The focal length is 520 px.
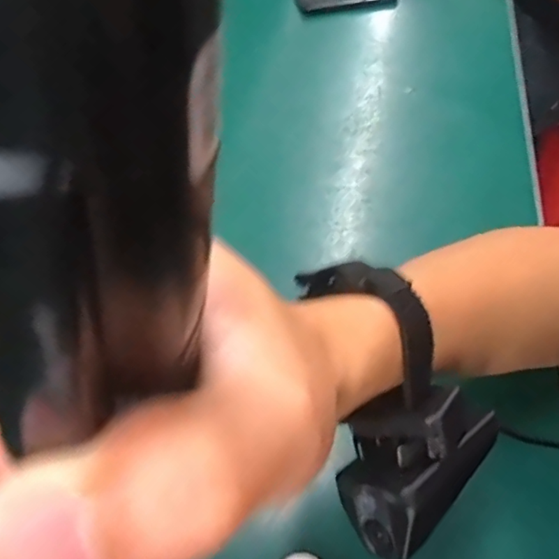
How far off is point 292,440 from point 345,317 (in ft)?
0.28

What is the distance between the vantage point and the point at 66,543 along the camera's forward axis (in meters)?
0.07

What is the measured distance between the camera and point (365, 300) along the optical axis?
0.19 metres

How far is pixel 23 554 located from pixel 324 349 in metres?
0.10

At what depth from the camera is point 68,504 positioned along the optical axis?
2.91 inches

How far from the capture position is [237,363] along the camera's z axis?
0.355 ft

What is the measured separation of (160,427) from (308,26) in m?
0.67

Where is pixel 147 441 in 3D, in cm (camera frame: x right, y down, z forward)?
(-1.8, 2.2, 7.7)

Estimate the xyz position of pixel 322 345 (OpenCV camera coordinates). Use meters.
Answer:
(0.013, 0.018, 0.157)

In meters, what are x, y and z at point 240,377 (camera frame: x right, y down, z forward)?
(-0.007, 0.018, 0.102)

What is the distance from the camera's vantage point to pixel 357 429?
0.21 metres

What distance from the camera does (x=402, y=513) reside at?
18.5 cm

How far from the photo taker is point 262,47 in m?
0.65

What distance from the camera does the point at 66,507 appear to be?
7.4 cm

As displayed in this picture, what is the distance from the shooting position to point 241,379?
0.334 feet
